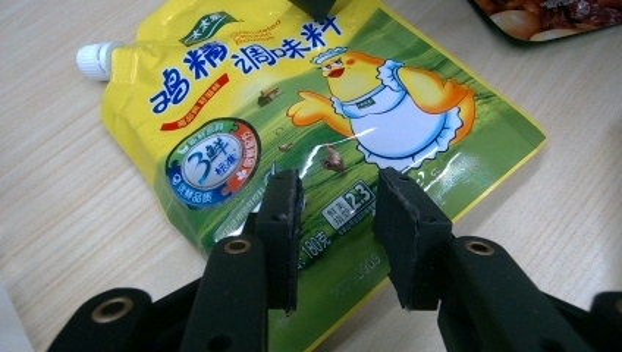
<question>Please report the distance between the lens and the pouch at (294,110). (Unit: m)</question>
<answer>about 0.130m</answer>
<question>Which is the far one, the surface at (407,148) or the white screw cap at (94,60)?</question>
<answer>the white screw cap at (94,60)</answer>
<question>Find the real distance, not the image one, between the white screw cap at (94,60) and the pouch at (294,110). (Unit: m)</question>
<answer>about 0.126m</answer>
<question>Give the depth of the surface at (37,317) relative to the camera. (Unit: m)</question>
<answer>about 0.134m</answer>
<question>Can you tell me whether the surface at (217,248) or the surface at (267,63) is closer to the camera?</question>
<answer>the surface at (217,248)</answer>
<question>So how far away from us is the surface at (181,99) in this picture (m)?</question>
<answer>about 0.153m</answer>
